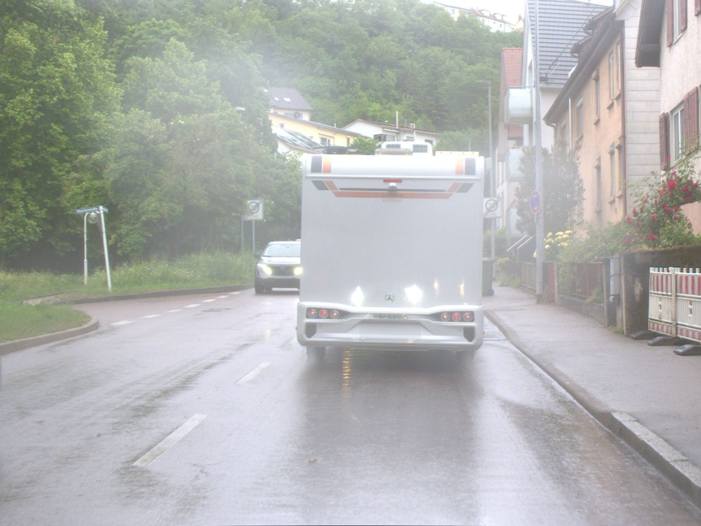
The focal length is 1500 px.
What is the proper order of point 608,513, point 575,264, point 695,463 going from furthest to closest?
point 575,264 → point 695,463 → point 608,513

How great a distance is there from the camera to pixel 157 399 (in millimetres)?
14107

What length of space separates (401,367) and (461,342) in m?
0.76

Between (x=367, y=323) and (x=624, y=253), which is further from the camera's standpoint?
(x=624, y=253)

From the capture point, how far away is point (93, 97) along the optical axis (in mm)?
61127

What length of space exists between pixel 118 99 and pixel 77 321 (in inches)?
1563

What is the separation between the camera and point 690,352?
63.4 ft

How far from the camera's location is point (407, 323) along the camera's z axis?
57.4ft

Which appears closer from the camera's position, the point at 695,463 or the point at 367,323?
the point at 695,463

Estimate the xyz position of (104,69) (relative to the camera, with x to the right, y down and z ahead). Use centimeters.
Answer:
(-1019, -794, 6196)

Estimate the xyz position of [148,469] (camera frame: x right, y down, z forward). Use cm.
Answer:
(-135, 136, 1000)

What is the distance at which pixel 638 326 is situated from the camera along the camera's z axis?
24.0 metres

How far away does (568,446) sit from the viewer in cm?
1138

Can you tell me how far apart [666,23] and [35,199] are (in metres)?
30.9

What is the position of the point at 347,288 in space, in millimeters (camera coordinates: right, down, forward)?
(-35, 299, 17612)

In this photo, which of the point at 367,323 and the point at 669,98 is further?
the point at 669,98

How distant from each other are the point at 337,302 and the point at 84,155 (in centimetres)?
4425

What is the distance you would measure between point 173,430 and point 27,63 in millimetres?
50801

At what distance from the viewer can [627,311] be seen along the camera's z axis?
2597 centimetres

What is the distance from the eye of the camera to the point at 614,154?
45.9 metres

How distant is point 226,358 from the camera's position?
19314 mm

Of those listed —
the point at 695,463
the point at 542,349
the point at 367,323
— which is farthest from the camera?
the point at 542,349

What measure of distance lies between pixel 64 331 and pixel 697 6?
16106 mm
